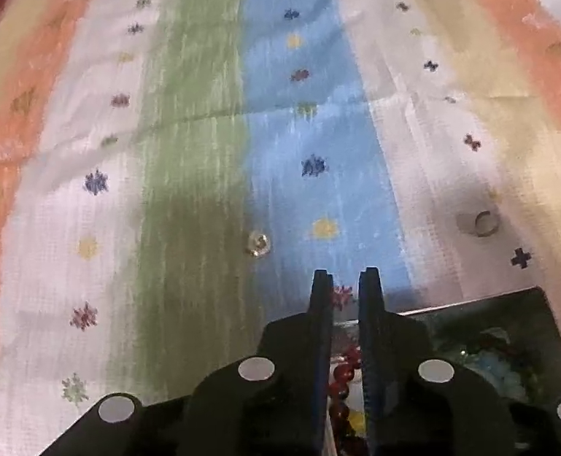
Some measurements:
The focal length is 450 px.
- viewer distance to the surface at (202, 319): 11.9 in
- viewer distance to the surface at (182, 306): 12.1 in
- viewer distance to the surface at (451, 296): 11.8 in
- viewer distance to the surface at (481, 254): 12.3 in
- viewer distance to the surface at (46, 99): 17.1 in
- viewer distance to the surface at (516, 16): 18.5 in
